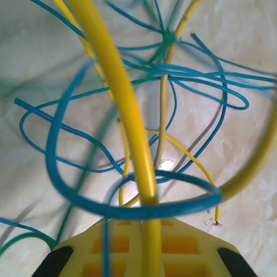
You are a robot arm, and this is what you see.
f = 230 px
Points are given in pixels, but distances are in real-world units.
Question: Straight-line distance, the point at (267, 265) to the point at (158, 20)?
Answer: ~26.5 cm

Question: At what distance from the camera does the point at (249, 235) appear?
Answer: ~22.3 cm

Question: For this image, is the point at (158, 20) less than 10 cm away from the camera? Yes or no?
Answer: No

